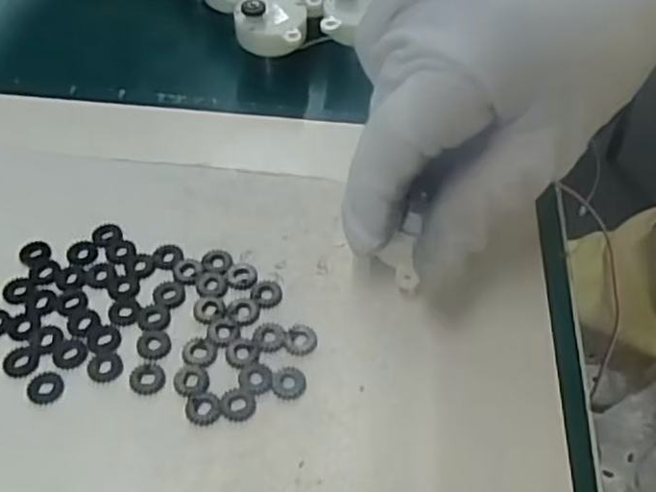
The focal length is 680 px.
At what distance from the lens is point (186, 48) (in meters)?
0.330

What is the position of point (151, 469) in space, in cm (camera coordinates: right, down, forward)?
(-5.0, 6.4, 19.2)

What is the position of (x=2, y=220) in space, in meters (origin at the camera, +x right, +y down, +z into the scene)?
(-0.123, -0.010, 0.254)

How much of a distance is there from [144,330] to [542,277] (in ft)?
0.446

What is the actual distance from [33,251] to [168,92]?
0.329 ft

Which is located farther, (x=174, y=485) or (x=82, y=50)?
(x=82, y=50)

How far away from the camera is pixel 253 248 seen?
0.247m

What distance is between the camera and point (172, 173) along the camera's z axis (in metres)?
0.270

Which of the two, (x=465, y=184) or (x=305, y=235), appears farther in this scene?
(x=305, y=235)

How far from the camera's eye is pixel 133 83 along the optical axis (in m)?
0.306

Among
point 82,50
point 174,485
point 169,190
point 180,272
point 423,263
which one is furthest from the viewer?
point 82,50

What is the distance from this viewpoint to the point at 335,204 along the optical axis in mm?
260

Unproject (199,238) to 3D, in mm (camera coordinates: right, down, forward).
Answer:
(-47, -3, 247)

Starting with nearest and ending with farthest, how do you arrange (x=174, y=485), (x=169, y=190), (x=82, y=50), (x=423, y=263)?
(x=174, y=485)
(x=423, y=263)
(x=169, y=190)
(x=82, y=50)

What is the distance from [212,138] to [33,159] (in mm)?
73

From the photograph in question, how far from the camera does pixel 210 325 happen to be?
22.3 cm

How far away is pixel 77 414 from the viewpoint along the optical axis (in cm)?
20.1

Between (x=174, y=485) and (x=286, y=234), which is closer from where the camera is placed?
(x=174, y=485)

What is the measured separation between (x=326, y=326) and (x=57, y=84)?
176 mm

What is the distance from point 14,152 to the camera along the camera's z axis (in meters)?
0.276

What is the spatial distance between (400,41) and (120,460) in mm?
147

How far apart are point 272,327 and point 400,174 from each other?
0.067 m

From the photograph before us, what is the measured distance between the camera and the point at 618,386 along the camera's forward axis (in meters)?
0.321
